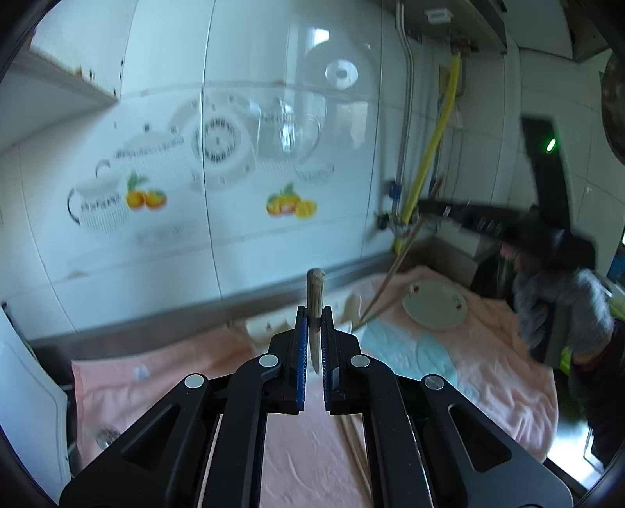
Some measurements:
Quick one: depth of the spot at pixel 239,69?
(A) 49.5 cm
(B) 25.9 cm
B
Estimate depth: the spot at pixel 179,175.
(A) 16.1 cm
(B) 29.1 cm
B
Say how far the spot at pixel 215,211 is from the spot at pixel 468,277.
(A) 39.8 cm
(B) 13.6 cm
(C) 23.3 cm
(D) 67.9 cm
D
Give me the range from the camera to the spot at pixel 516,324.
(A) 105.0 cm
(B) 28.6 cm
(C) 44.1 cm
(D) 68.1 cm
C
The spot at pixel 266,49 is how far from the camera?
(A) 26.0 cm
(B) 13.2 cm
(C) 50.9 cm
(D) 99.9 cm
A
Who's closer to the camera, the spot at pixel 468,277 or the spot at pixel 215,211?
(A) the spot at pixel 468,277
(B) the spot at pixel 215,211
B
